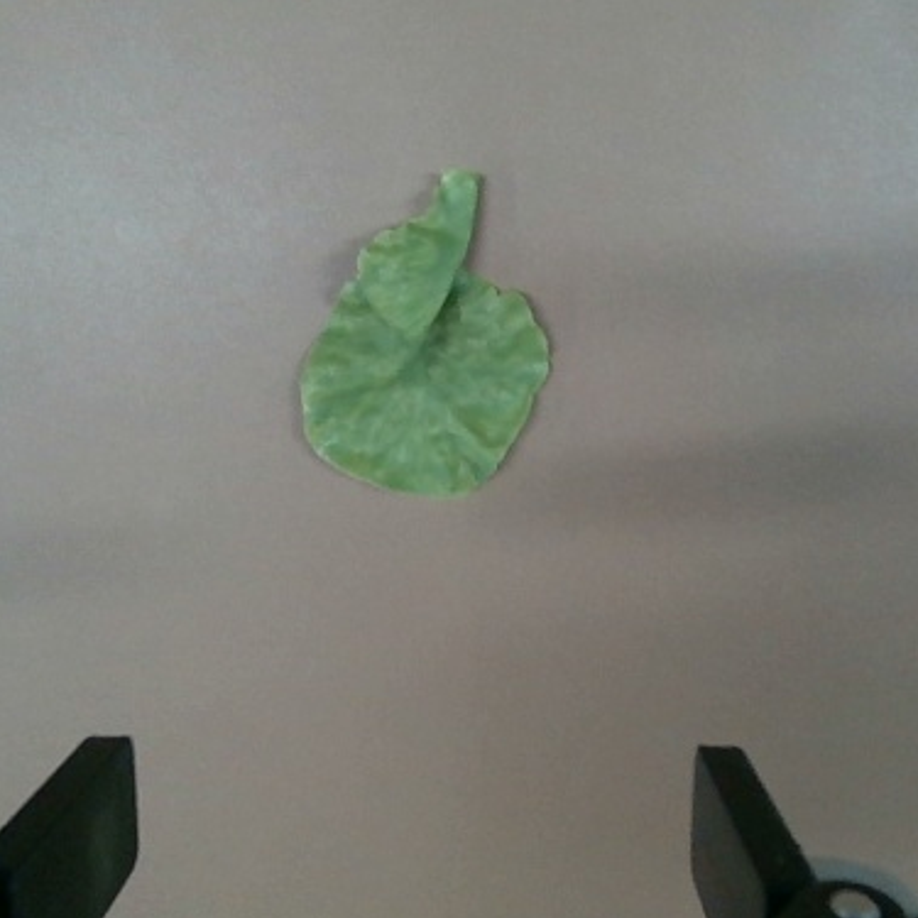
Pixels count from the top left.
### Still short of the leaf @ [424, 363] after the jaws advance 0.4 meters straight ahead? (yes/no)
No

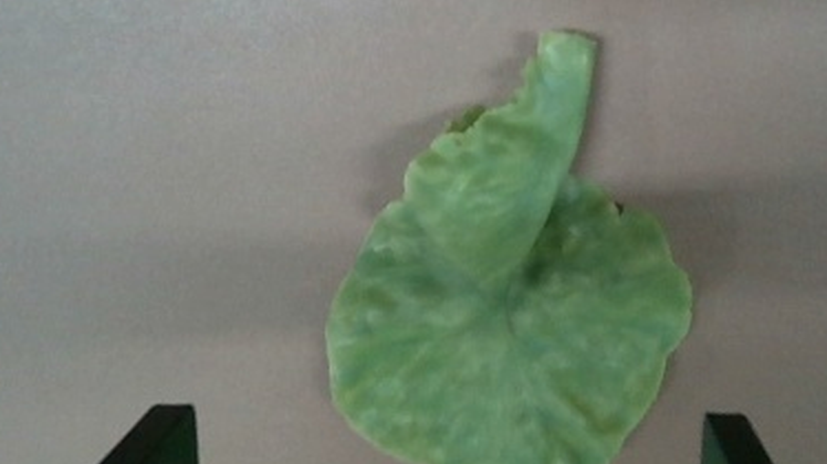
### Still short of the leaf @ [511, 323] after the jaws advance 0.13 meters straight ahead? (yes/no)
No

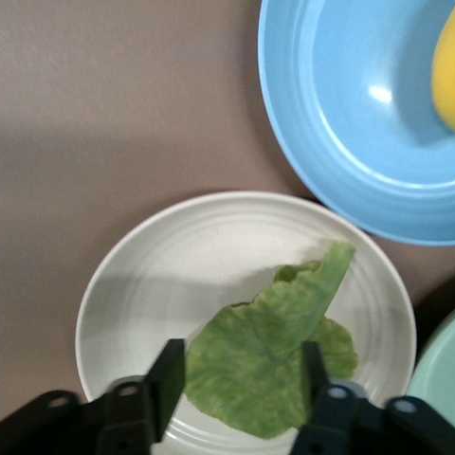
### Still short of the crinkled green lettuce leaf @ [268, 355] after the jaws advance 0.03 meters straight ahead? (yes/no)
Yes

